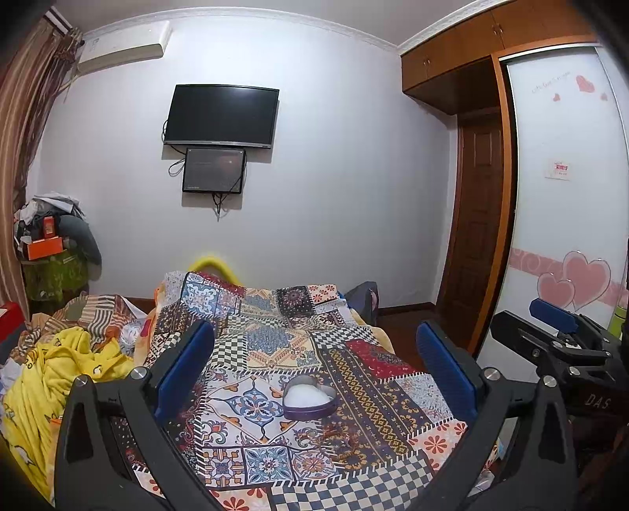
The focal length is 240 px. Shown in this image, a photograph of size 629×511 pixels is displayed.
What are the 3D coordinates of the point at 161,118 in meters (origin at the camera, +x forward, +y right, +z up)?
(1.203, -1.046, 0.913)

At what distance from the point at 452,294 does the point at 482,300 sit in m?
0.37

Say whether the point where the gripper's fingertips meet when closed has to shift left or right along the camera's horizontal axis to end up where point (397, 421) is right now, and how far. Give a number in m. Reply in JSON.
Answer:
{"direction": "right", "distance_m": 0.142}

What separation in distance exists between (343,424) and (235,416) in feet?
0.59

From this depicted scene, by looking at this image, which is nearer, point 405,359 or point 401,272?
point 405,359

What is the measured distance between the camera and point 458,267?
6.381ft

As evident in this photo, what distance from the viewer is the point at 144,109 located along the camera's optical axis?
113.7cm

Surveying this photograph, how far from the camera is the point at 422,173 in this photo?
6.336ft

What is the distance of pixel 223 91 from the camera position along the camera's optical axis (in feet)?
4.08

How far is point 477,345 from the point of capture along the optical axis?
42.49 inches

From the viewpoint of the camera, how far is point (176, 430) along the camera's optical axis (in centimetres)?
24.2

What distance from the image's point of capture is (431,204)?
2.03 m

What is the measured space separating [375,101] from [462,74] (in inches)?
30.12

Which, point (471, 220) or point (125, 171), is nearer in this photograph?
point (125, 171)

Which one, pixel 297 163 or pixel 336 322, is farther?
pixel 297 163

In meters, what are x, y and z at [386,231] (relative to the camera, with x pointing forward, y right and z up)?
(1.933, 0.584, 0.181)

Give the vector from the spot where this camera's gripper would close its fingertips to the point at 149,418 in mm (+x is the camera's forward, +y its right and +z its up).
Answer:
(-85, -49, -14)

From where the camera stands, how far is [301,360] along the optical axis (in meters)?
0.52

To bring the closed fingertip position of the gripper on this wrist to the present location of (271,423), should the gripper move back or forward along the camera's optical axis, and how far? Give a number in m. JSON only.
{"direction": "forward", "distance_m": 0.187}

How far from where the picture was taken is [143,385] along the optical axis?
2.31 inches

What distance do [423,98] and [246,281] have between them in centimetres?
217.9

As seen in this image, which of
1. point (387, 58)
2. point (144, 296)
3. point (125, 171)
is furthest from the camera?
point (387, 58)

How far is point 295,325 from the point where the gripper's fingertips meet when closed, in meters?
0.76

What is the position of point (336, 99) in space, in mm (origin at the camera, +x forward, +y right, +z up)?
(1556, 158, 1165)

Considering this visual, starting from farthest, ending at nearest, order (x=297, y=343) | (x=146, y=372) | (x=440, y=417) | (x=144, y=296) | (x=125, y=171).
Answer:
(x=144, y=296) > (x=125, y=171) > (x=297, y=343) > (x=440, y=417) > (x=146, y=372)

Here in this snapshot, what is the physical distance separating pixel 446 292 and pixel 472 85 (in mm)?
1870

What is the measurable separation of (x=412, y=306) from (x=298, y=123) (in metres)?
1.92
